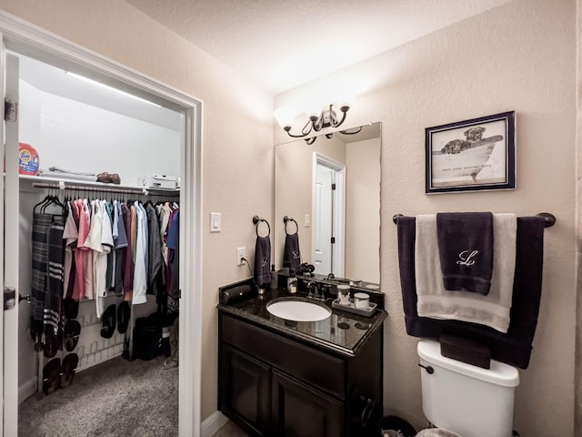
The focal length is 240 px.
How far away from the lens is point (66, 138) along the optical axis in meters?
2.11

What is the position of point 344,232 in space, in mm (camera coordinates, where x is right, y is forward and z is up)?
(376, 1690, -100)

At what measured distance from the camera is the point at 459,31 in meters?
1.24

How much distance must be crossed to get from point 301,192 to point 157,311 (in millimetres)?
2014

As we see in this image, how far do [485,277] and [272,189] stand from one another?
1439 mm

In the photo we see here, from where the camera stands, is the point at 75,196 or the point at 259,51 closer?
the point at 259,51

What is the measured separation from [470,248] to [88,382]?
2.89 meters

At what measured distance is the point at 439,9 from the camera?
3.83ft

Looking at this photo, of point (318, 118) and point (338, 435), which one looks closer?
point (338, 435)

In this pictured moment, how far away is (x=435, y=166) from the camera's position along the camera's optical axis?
1.29m

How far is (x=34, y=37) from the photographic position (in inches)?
35.4

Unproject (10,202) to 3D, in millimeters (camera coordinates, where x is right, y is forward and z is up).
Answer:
(-1112, 949, 63)

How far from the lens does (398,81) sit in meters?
1.41

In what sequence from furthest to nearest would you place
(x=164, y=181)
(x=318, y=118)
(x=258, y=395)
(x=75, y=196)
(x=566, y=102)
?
1. (x=164, y=181)
2. (x=75, y=196)
3. (x=318, y=118)
4. (x=258, y=395)
5. (x=566, y=102)

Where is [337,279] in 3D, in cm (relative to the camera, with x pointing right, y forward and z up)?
(33, 169, -43)

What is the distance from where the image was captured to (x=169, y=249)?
2170 millimetres

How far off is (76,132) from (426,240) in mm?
2919

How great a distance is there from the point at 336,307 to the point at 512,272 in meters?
0.86

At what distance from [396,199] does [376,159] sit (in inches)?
11.0

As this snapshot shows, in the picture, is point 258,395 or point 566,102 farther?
point 258,395

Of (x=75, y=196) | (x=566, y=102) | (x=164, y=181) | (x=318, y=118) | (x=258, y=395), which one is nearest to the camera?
(x=566, y=102)

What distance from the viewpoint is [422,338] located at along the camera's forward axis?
1265mm

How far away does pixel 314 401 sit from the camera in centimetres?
112
